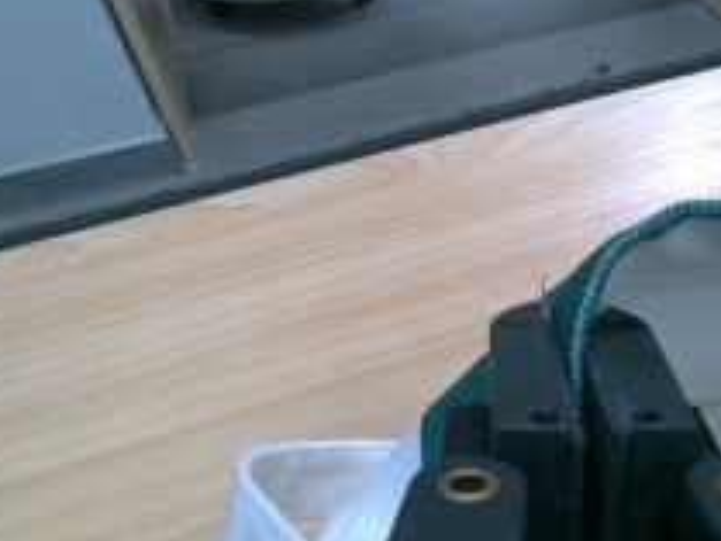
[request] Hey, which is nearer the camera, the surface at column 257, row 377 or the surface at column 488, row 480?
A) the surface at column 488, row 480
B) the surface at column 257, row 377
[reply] A)
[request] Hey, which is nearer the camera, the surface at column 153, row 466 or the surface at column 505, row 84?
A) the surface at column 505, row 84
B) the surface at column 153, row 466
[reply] B)
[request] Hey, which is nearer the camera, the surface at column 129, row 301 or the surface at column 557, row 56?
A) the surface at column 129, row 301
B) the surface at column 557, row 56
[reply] A)
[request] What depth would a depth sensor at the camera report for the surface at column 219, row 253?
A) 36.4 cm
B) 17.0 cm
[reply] A)
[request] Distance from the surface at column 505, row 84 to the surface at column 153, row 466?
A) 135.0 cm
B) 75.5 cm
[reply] A)
